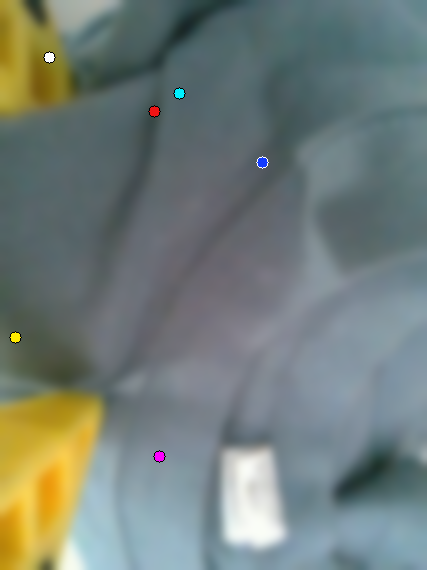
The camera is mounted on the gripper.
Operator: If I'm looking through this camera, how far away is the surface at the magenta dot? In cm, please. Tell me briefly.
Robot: About 10.3 centimetres.
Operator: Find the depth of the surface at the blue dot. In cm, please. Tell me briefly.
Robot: Estimated at 7.8 centimetres.
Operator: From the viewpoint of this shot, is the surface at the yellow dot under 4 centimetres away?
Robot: Nope
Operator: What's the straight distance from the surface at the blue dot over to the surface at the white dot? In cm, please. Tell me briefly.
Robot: approx 4.7 centimetres
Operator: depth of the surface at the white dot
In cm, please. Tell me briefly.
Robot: Close to 6.6 centimetres.
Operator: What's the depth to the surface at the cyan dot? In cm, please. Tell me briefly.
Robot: Roughly 7.2 centimetres from the viewpoint.
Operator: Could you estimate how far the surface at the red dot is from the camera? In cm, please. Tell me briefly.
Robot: Estimated at 7.2 centimetres.
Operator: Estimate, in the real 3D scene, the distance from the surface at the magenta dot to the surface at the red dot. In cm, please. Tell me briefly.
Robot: Roughly 9.2 centimetres.
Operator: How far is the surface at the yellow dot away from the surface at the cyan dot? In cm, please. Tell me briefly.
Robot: approx 6.4 centimetres
